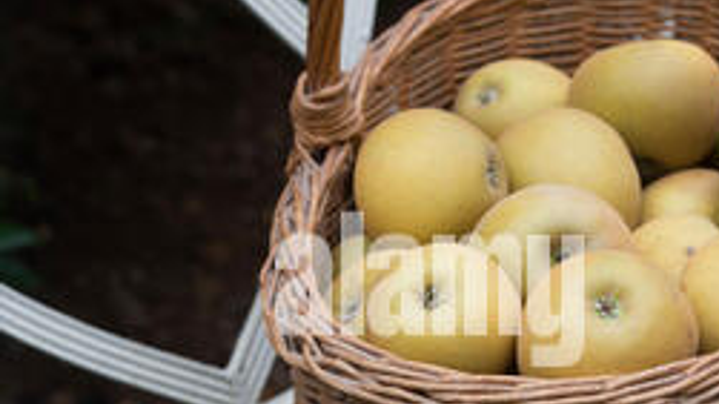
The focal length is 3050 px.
grip width for the yellow apple near (605, 319):
0.07 metres.
the yellow apple near (605, 319) camera distance:
1.32 metres.
